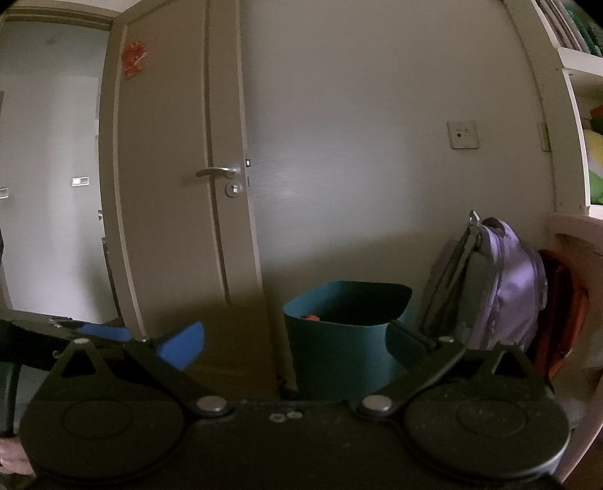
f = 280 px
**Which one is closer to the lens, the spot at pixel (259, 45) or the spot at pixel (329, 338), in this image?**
In the depth comparison of the spot at pixel (259, 45) and the spot at pixel (329, 338), the closer one is the spot at pixel (329, 338).

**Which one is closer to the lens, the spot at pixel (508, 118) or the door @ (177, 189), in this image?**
In the depth comparison of the spot at pixel (508, 118) and the door @ (177, 189), the closer one is the spot at pixel (508, 118).

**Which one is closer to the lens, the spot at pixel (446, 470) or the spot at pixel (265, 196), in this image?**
In the depth comparison of the spot at pixel (446, 470) and the spot at pixel (265, 196), the closer one is the spot at pixel (446, 470).

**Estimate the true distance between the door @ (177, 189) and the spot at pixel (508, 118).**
Between the door @ (177, 189) and the spot at pixel (508, 118), the distance is 110.0 centimeters.

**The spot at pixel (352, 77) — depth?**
From where the picture was taken, the spot at pixel (352, 77) is about 72.6 centimeters away.

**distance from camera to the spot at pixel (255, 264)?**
The distance from the camera to the spot at pixel (255, 264) is 90.9 centimeters.

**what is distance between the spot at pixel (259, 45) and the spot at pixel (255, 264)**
From the spot at pixel (259, 45) to the spot at pixel (255, 264) it is 79.1 centimeters.

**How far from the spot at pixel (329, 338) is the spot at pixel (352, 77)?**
As the crow flies, the spot at pixel (352, 77) to the spot at pixel (329, 338) is 74.7 centimeters.

